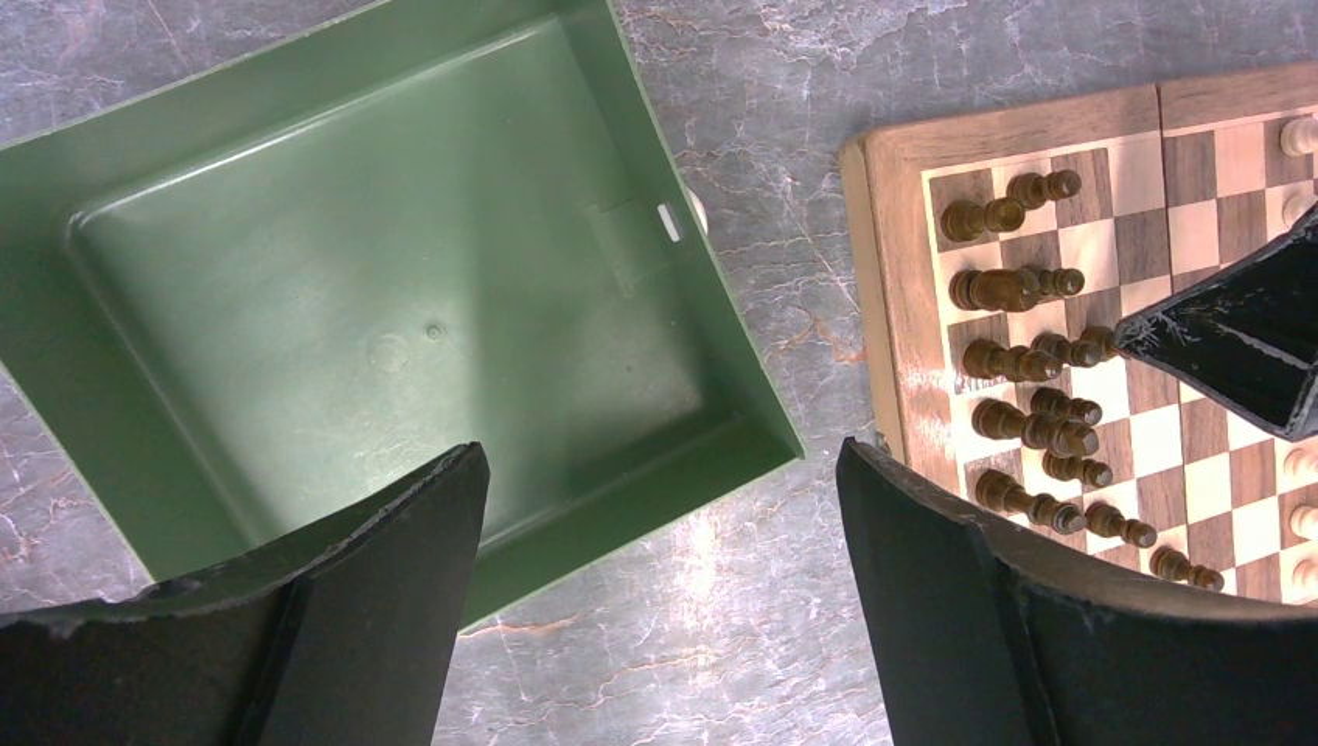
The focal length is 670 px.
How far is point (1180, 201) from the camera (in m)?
0.30
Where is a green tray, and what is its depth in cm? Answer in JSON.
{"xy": [358, 296], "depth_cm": 25.1}
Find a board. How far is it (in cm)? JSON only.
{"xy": [997, 132], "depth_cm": 27.6}
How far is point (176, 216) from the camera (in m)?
0.23
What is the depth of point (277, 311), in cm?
24.5
